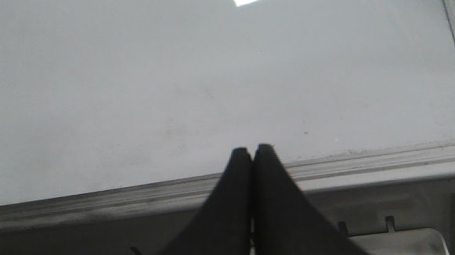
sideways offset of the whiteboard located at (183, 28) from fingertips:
Left: 1.9 in
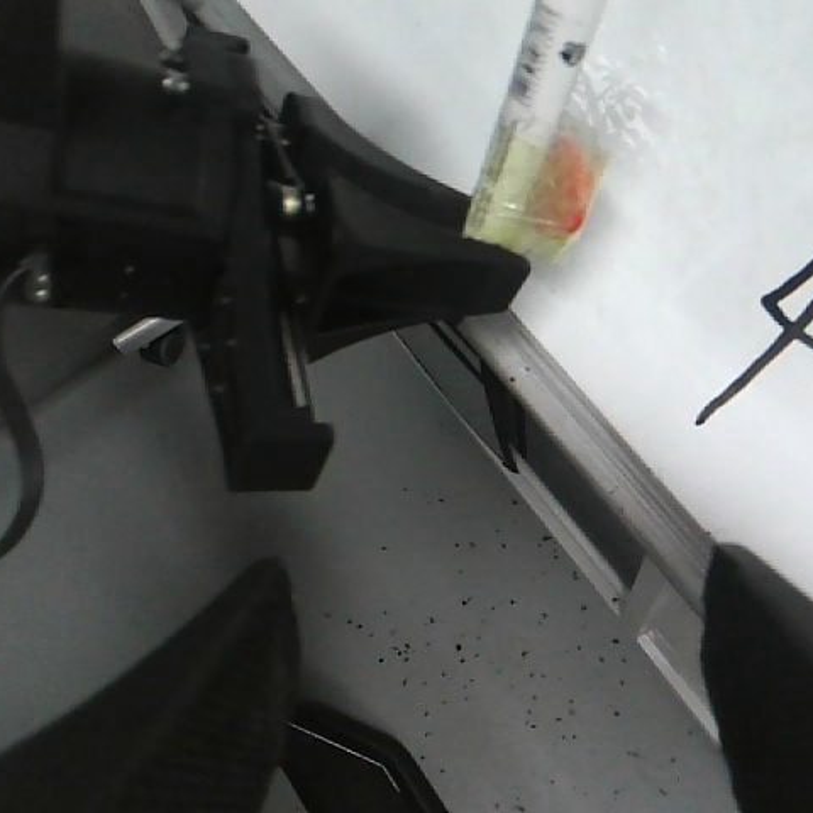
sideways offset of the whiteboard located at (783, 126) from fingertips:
Right: 3.2 in
